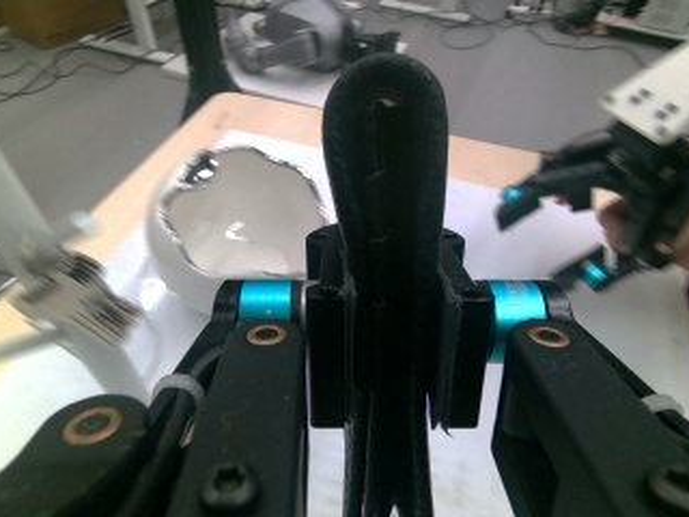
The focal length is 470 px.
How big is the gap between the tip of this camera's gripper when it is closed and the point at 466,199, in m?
0.413

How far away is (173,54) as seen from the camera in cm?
206.8

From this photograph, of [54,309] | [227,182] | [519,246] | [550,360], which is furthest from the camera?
[519,246]

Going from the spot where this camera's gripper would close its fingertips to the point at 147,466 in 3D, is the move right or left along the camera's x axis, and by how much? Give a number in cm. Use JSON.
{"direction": "left", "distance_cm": 3.3}

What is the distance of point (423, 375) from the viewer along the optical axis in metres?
0.091

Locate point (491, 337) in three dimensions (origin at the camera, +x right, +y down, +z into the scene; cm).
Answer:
(2.6, 1.4, 8.4)

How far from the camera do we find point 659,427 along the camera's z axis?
0.186ft

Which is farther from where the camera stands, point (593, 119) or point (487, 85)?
point (487, 85)

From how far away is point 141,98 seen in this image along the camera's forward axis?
6.121ft

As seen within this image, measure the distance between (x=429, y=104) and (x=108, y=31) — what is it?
2.657 metres

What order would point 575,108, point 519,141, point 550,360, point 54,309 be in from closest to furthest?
1. point 550,360
2. point 54,309
3. point 519,141
4. point 575,108

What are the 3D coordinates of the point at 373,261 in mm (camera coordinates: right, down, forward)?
(5, 1, 87)

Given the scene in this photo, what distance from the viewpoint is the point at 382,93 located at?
0.257 feet

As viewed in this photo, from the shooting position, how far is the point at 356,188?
0.275 feet

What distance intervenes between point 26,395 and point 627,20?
2857mm

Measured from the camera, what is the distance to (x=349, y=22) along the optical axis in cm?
187.7

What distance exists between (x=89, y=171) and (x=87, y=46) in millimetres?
996

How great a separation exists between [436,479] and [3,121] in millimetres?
2057

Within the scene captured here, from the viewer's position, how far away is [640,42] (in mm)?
2332

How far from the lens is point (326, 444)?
1.046 ft

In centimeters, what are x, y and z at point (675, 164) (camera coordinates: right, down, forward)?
(21.9, -6.2, 31.0)

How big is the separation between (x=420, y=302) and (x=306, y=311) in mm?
22

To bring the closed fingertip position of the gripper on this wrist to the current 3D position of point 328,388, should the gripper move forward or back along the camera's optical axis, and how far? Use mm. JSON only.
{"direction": "back", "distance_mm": 26}

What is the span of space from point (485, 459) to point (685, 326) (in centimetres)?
22.6

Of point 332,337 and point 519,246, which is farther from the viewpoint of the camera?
point 519,246

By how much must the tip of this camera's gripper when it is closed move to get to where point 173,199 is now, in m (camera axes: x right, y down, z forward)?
(-0.125, -0.048, 0.203)

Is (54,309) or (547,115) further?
(547,115)
